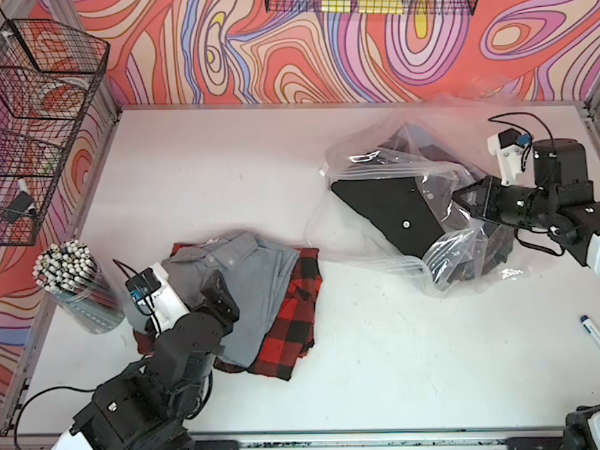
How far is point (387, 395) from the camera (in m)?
0.834
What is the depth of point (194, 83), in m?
1.218
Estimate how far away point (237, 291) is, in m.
0.853
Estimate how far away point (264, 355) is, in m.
0.823
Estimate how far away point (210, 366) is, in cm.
58.6
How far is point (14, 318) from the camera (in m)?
0.888
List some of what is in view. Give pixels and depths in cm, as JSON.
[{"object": "bundle of rods", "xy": [67, 272], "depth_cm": 75.0}]
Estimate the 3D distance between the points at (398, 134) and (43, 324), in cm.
79.2
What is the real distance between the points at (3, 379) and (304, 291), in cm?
52.7
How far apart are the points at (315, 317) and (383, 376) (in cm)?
15.1
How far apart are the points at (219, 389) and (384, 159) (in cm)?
48.1
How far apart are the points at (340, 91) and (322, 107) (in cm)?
6.0
